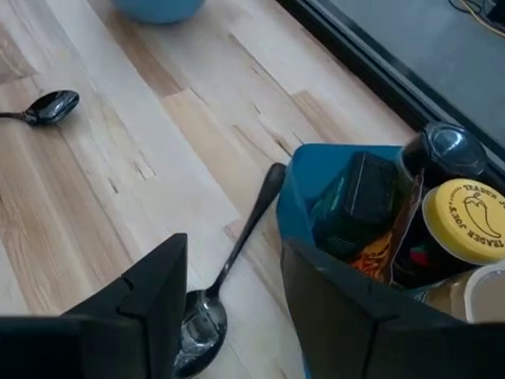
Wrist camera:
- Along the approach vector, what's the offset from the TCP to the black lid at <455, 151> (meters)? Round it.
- 0.11m.
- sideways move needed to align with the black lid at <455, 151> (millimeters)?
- 148mm right.
